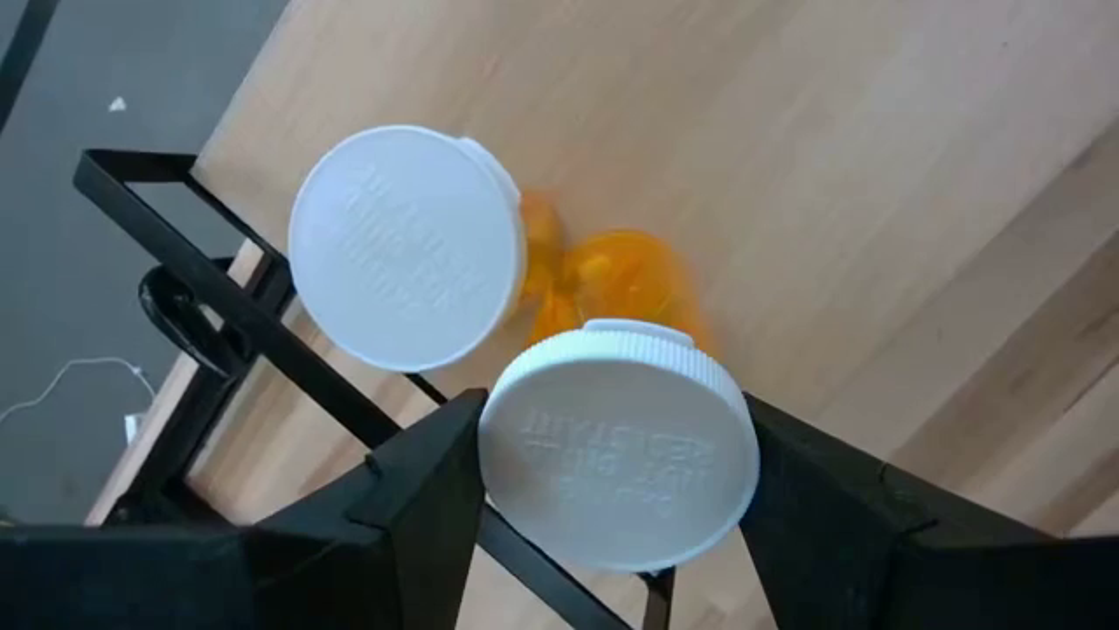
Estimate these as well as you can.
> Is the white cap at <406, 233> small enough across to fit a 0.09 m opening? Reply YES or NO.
YES.
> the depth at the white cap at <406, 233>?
0.099 m.
